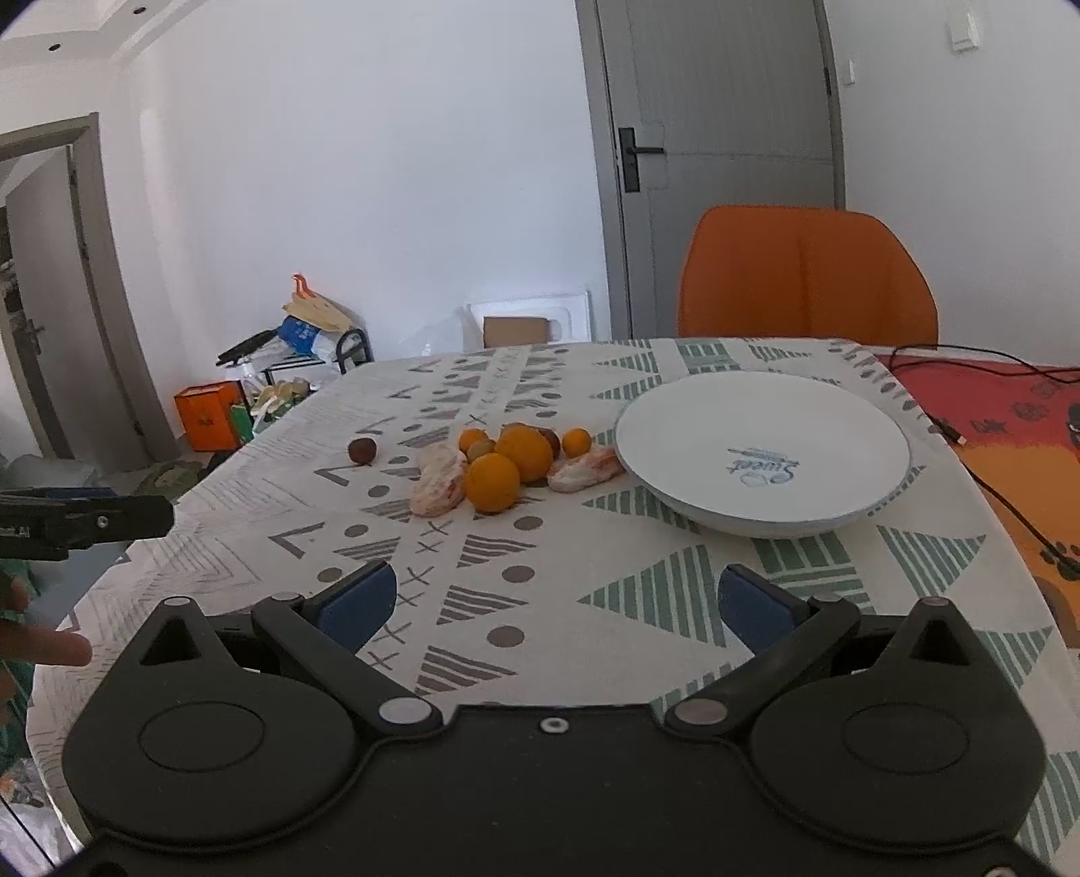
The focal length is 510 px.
Question: what is distance between the white plate at (767, 455) and the orange fruit at (493, 482)
Answer: 197 mm

Question: How wide does the orange fruit at (493, 482) measure?
Answer: 37 mm

